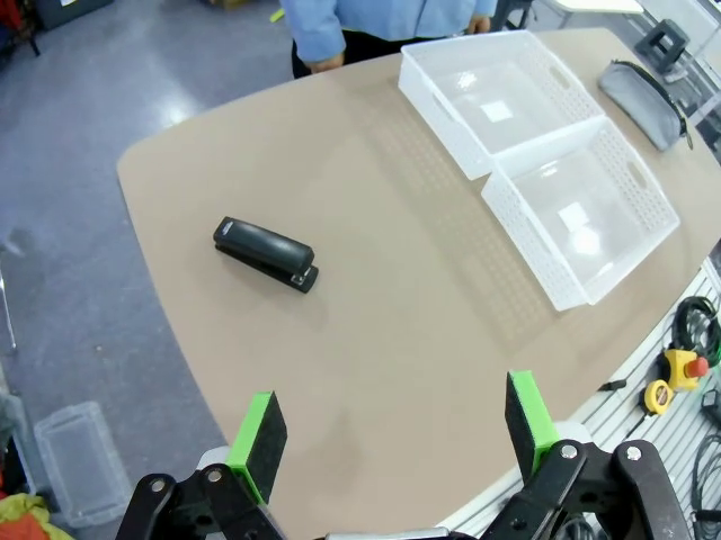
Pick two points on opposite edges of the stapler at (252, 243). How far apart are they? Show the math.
Physical size: about 12.1 cm
Edge pixels: (218, 226), (316, 274)
Size in pixels = sqrt((316 - 218)^2 + (274 - 226)^2) = 109 px
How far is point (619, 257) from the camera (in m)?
0.547
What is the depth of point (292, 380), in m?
0.418
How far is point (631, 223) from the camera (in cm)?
57.7
